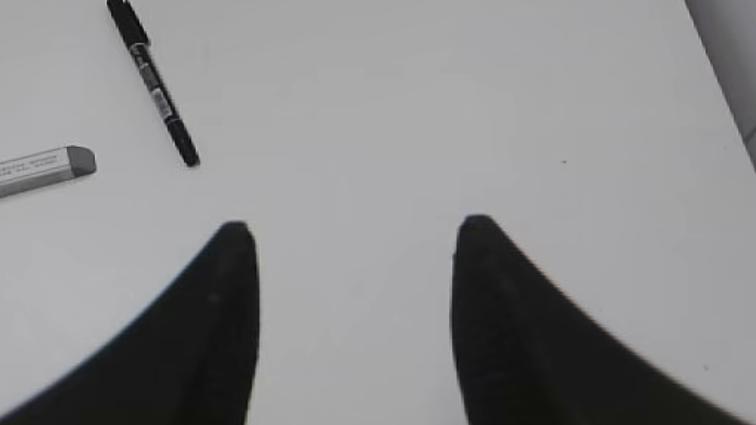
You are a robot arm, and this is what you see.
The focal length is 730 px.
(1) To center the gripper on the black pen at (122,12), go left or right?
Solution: Left
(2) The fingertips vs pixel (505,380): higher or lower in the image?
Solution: Higher
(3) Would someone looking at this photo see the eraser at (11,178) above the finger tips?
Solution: Yes
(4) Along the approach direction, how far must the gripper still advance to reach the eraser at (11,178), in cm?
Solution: 23.3 centimeters
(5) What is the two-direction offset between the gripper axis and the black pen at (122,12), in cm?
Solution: Left: 14.0 centimeters / down: 5.2 centimeters
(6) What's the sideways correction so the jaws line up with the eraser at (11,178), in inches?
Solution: Left: 6.8 inches
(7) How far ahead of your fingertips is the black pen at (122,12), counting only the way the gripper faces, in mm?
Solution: 342 millimeters
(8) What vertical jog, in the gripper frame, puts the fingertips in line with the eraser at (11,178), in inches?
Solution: Down: 4.2 inches
